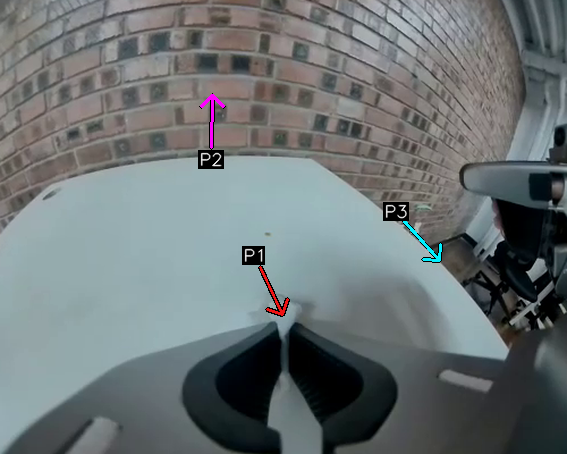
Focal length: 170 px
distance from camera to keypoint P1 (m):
0.107
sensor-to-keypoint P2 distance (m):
0.338
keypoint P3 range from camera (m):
1.412
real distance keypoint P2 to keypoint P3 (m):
2.199
